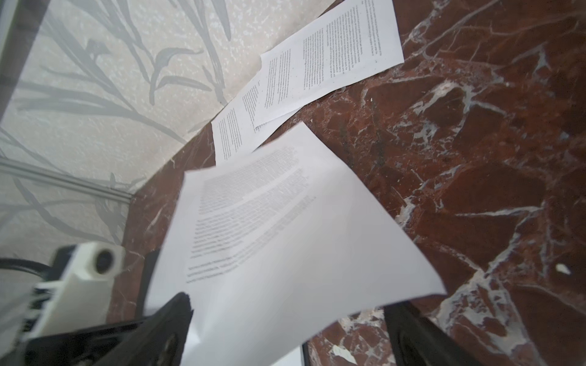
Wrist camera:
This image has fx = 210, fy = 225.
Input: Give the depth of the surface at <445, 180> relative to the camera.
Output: 8.8 inches
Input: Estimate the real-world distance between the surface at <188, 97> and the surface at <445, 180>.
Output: 24.2 inches
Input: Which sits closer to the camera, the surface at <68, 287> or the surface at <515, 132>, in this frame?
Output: the surface at <68, 287>
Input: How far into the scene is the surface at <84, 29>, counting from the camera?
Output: 16.8 inches
